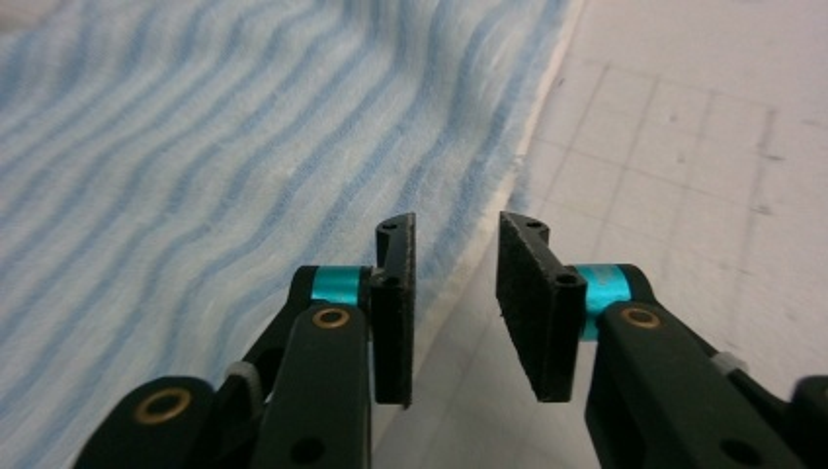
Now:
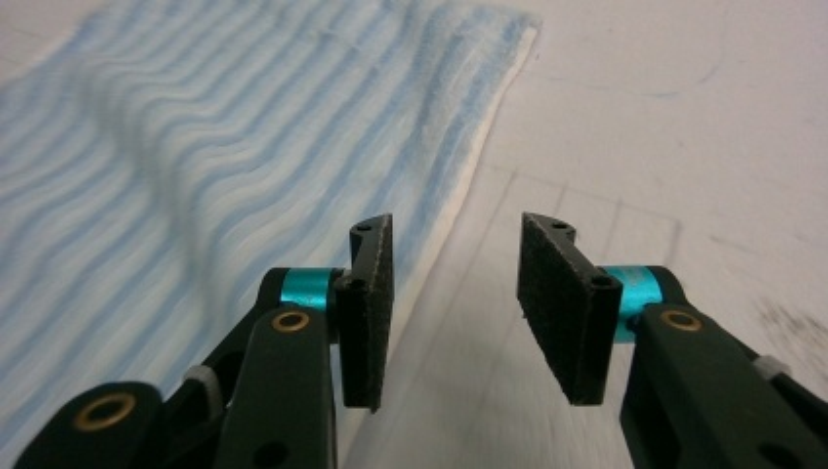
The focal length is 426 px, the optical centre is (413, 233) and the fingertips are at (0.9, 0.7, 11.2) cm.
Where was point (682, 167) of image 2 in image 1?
[773, 61]
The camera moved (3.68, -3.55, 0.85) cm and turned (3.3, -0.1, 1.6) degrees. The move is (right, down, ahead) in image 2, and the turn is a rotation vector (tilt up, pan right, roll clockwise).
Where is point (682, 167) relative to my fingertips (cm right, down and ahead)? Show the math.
In image 1: (773, 61)
Lens distortion: small
Corrected for the turn = (773, 61) rotated by (-3.3, 0.1, -1.6) degrees = (762, 79)
Shift in y = 79 - 167 = -88 px
Pixels from centre = 79 - 233 = -154 px
Depth = (focal length * move down - pixels from centre * move ahead) / shift = (426 * (-3.55) - (-154) * 0.85) / (-88) = (-1512.3 - (-130.9)) / (-88) = -1381.4 / (-88) = 15.7 cm
Right of the camera = (x - centre x) * depth / focal length = (682 - 413) * 15.7 / 426 = 9.9 cm
Down from the camera = (y - centre y) * depth / focal length = (167 - 233) * 15.7 / 426 = -2.4 cm
From the fingertips = (right, down, depth) - fingertips = (9.9, -2.4, 15.7) - (0.9, 0.7, 11.2) = (9.0, -3.1, 4.5) cm
If I closed now, would that point be between the fingertips? no
